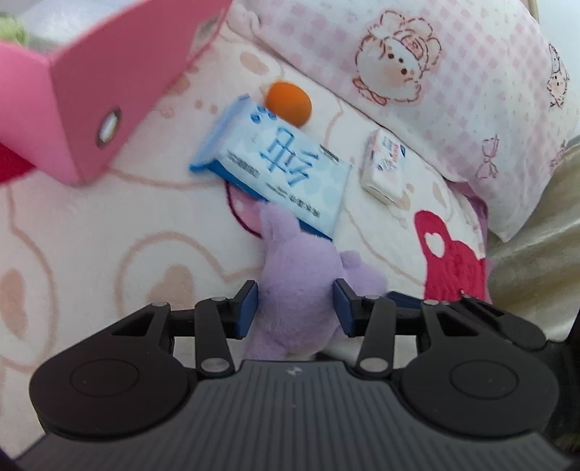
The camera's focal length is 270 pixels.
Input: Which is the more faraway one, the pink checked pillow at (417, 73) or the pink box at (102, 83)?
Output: The pink checked pillow
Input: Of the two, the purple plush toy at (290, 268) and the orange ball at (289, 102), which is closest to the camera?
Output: The purple plush toy
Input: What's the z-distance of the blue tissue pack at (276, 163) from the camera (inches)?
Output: 7.7in
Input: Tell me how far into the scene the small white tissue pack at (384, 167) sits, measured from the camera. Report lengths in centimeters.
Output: 26.5cm
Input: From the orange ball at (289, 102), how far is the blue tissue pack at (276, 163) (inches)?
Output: 2.4in
